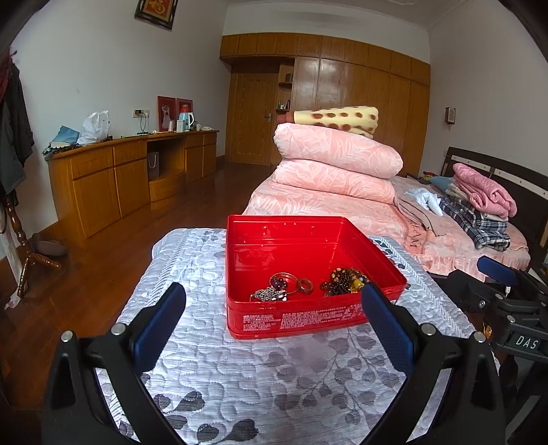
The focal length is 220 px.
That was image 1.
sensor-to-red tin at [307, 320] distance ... 9.2 inches.
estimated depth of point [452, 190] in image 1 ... 39.1 inches.
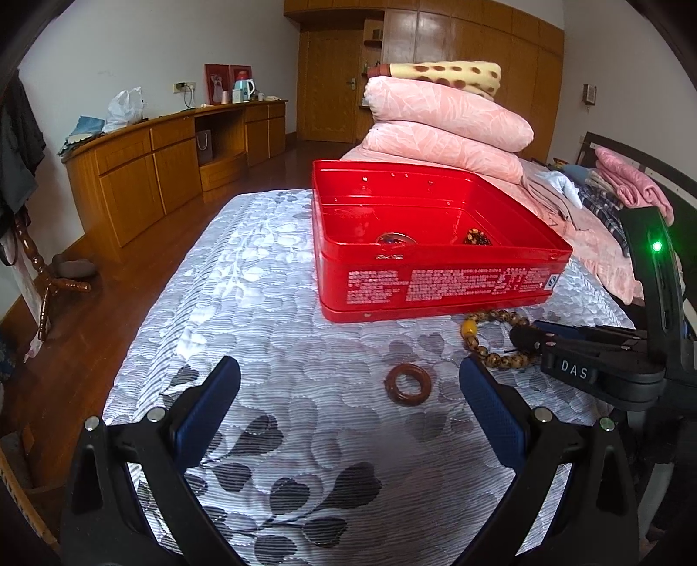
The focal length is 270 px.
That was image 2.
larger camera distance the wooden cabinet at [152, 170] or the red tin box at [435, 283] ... The wooden cabinet.
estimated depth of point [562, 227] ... 26.8 inches.
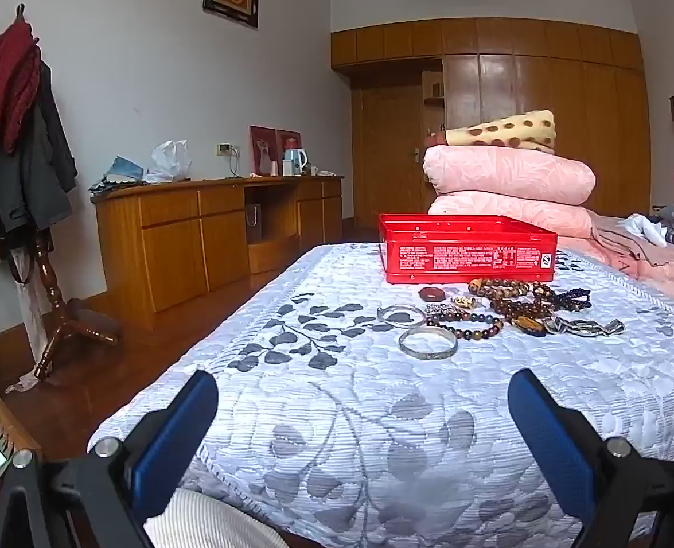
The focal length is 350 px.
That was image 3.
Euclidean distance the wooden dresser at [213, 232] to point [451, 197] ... 49.7 inches.
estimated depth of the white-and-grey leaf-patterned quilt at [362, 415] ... 7.7 inches.
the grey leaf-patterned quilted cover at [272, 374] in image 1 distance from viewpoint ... 7.5 inches.
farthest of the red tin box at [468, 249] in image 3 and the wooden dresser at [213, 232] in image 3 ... The wooden dresser.
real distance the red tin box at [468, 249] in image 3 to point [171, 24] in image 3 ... 97.7 inches.
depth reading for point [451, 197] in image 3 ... 49.0 inches.
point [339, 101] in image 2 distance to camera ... 125.3 inches.
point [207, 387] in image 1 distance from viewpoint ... 6.5 inches.
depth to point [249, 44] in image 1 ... 107.0 inches.
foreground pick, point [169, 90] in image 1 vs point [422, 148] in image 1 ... Point [169, 90] in image 1.
